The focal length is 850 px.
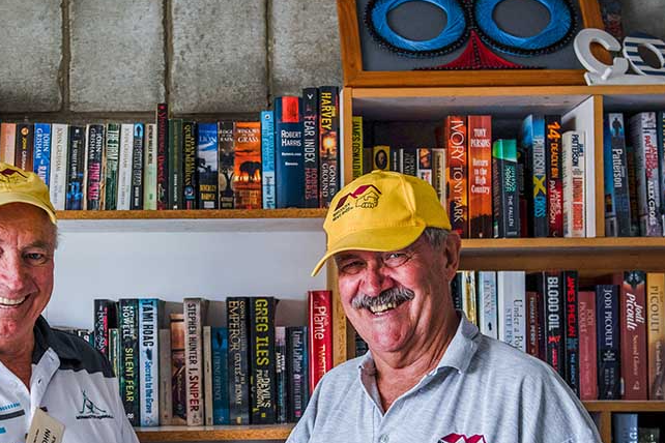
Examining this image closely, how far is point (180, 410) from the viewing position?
223 cm

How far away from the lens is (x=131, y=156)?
226 cm

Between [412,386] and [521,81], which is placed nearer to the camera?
[412,386]

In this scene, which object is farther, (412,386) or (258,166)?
(258,166)

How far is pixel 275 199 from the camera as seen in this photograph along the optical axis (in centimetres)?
230

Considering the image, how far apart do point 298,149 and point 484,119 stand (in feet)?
1.67

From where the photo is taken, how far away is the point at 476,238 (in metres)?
2.30

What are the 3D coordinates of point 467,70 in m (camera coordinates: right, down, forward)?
(0.36, -0.41, 2.41)

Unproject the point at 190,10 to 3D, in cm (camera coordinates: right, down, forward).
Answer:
(-43, -64, 259)

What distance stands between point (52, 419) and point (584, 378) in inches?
55.7

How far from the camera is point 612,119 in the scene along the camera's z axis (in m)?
2.41

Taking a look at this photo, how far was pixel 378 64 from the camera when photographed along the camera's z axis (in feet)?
7.93

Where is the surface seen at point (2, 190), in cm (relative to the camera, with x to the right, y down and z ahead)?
(-62, -6, 153)

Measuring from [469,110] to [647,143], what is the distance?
48cm

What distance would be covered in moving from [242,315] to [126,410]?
15.9 inches

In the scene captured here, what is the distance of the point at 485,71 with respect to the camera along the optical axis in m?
2.40

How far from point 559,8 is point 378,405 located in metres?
1.45

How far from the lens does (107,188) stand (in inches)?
88.6

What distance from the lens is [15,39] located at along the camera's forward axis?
2.51 m

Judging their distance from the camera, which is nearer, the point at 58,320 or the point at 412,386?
the point at 412,386

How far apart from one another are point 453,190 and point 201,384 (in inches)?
33.7
